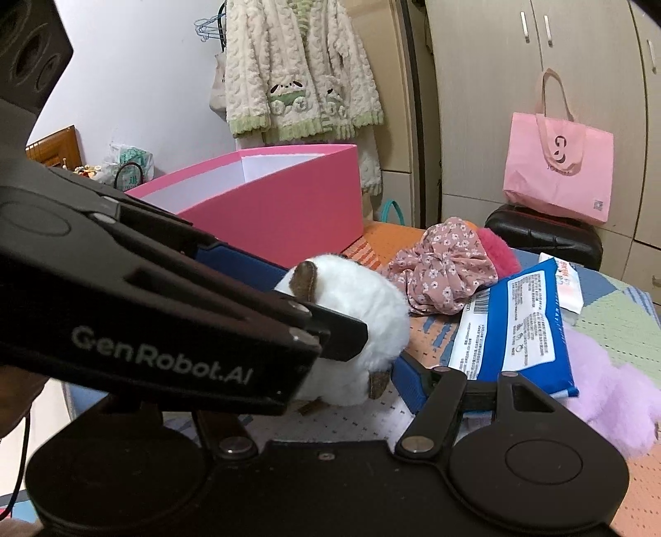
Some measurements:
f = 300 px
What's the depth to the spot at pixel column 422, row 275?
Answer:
Depth: 8 in.
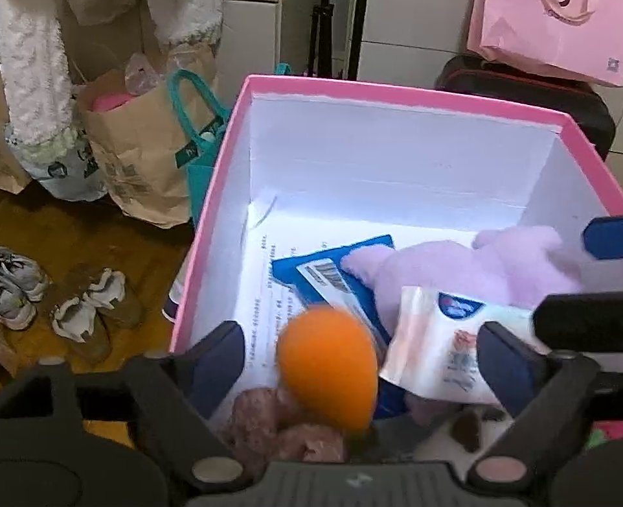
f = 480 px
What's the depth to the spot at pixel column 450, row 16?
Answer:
Depth: 34 in.
